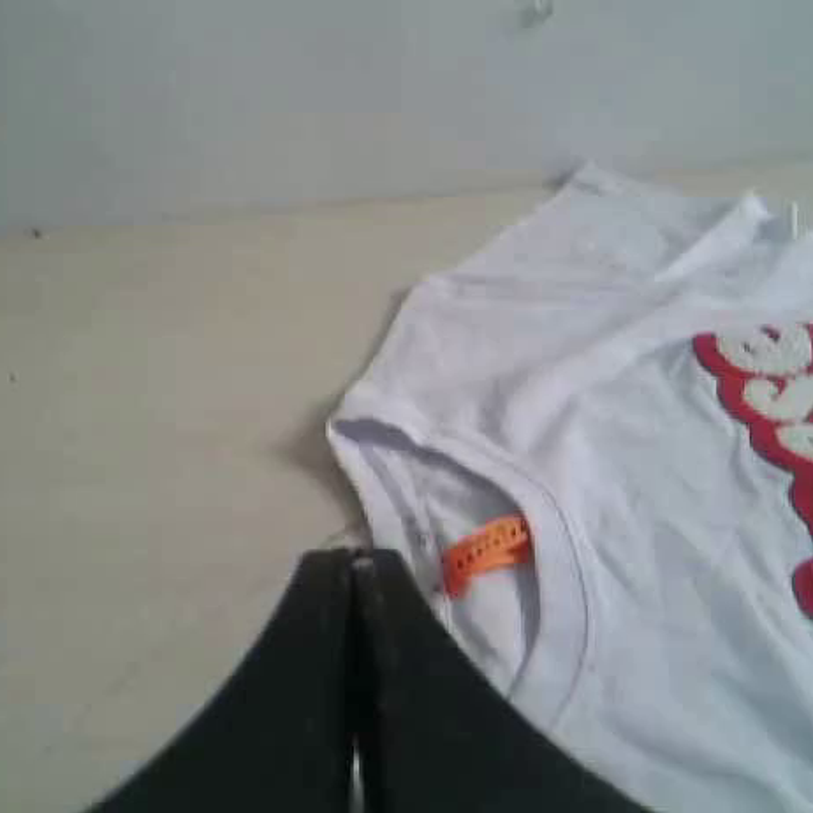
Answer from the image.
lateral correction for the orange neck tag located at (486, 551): Right.
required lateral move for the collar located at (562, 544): Right.
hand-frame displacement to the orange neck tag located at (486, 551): 57 mm to the right; 116 mm down; 206 mm forward.
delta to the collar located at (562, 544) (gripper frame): 90 mm to the right; 117 mm down; 212 mm forward.
